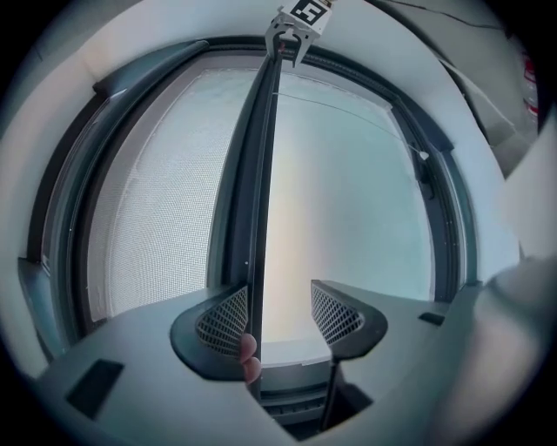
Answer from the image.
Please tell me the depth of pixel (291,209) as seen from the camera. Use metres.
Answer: 0.20
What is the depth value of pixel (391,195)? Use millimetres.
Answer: 244
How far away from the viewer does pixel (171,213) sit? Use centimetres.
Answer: 17
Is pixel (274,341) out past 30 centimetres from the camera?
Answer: No.
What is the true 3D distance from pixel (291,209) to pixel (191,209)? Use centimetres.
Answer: 15
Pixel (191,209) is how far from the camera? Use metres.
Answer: 0.17
